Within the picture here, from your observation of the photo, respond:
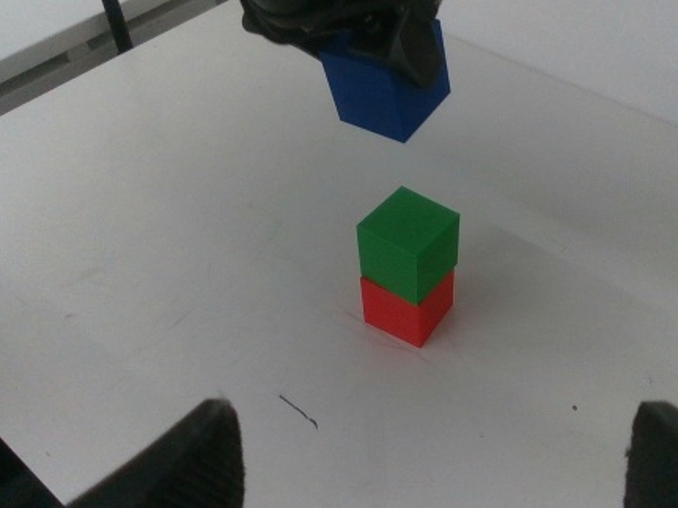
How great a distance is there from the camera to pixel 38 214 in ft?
2.104

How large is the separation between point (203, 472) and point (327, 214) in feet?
1.716

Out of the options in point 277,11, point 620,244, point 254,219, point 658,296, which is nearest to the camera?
point 277,11

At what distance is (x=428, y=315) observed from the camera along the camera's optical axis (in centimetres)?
50.2

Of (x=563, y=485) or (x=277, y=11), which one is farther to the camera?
(x=563, y=485)

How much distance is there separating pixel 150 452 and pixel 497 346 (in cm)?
43.7

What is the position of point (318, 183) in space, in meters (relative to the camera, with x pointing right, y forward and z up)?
(-0.018, 0.647, 0.064)

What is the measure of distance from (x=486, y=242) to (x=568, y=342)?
11.4 centimetres

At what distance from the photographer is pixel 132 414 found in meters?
0.494

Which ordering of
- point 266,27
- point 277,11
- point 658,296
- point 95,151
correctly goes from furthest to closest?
1. point 95,151
2. point 658,296
3. point 266,27
4. point 277,11

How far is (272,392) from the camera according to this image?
49.7cm

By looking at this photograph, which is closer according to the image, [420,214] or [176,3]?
[420,214]

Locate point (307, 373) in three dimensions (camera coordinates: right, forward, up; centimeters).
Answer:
(-2.2, 50.5, -8.5)

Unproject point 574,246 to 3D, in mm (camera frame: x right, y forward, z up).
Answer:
(195, 575, 7)

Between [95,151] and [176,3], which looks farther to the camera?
[176,3]

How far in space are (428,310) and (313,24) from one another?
245 mm

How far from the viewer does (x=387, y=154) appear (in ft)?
2.200

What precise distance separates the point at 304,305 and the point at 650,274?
27.5 centimetres

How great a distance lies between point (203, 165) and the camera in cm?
67.5

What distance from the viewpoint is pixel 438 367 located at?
501mm

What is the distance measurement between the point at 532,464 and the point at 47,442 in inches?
12.47

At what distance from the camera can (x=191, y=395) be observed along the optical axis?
0.500 m

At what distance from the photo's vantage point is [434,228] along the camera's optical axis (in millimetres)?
458
